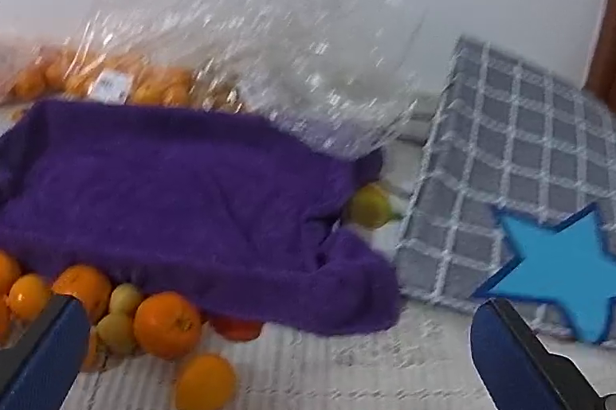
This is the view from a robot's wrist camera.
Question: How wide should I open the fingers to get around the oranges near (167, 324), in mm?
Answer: 43

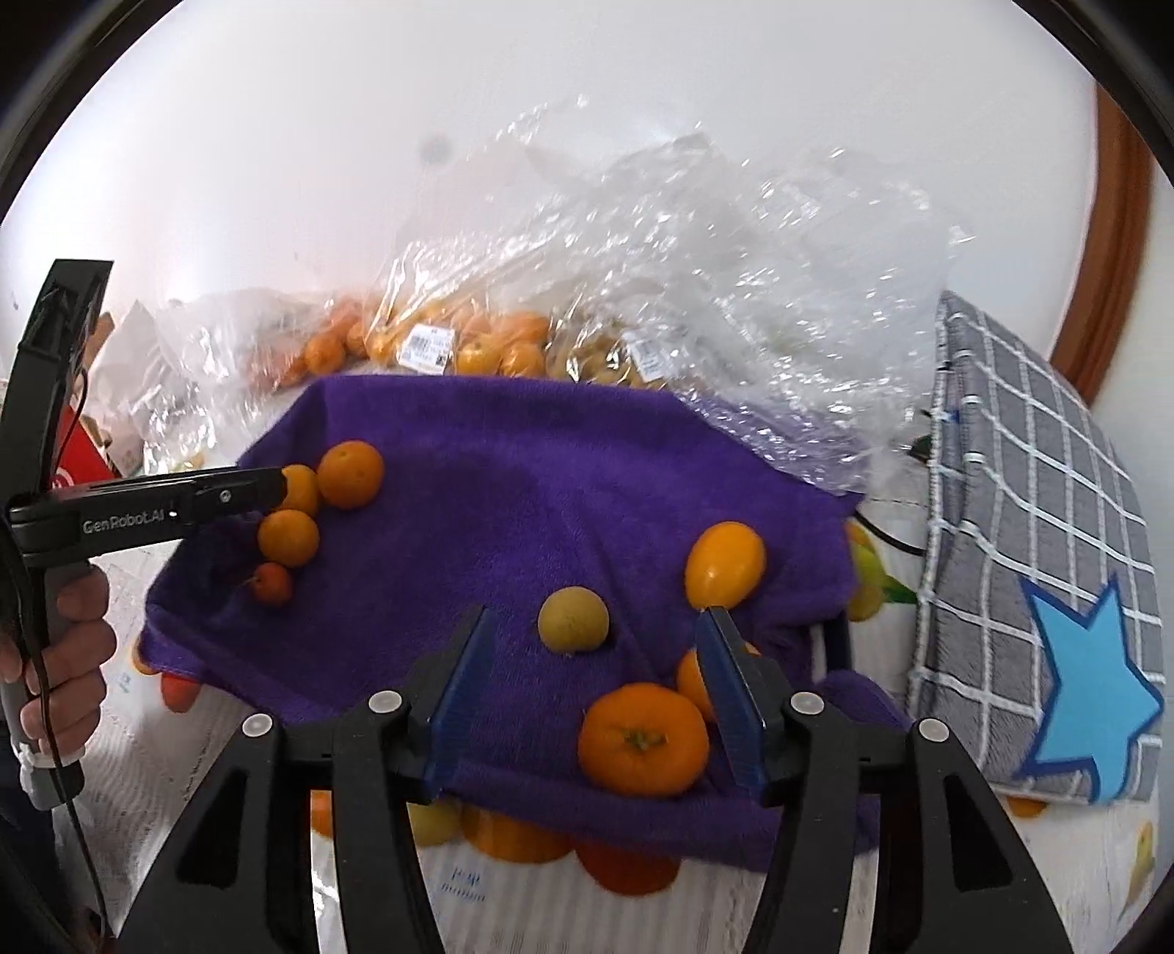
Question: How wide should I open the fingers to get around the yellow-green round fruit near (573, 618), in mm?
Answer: 28

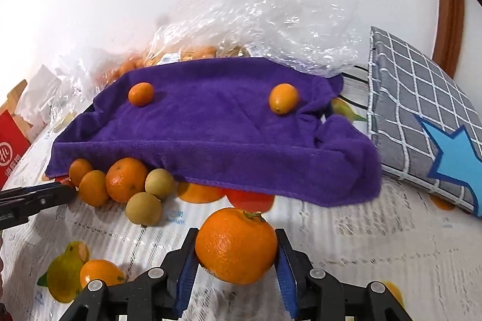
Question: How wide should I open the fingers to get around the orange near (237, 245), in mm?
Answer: 39

